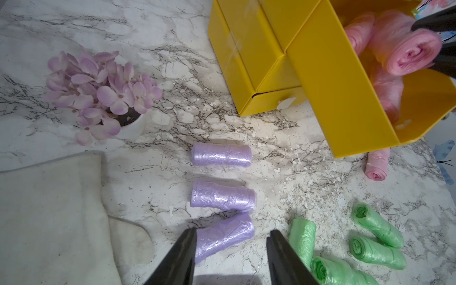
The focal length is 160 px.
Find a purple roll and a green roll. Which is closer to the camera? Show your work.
Purple roll: pixel (233, 230), depth ≈ 23.1 cm
Green roll: pixel (364, 215), depth ≈ 32.1 cm
Comparison: 23.1 < 32.1
Closer to the camera: purple roll
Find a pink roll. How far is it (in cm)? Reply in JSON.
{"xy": [376, 171], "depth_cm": 36.5}
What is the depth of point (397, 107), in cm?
19.1
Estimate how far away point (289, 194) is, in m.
0.309
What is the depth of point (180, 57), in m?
0.328
